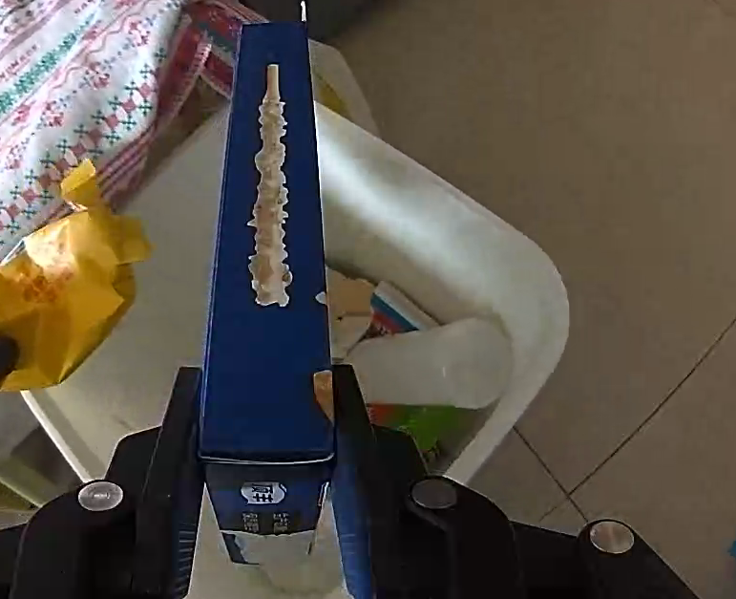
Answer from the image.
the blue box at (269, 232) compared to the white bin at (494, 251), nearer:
blue box
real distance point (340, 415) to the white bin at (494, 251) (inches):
7.5
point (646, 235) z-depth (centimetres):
53.6
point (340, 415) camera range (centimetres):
10.4
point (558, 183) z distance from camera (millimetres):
563
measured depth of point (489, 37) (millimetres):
629
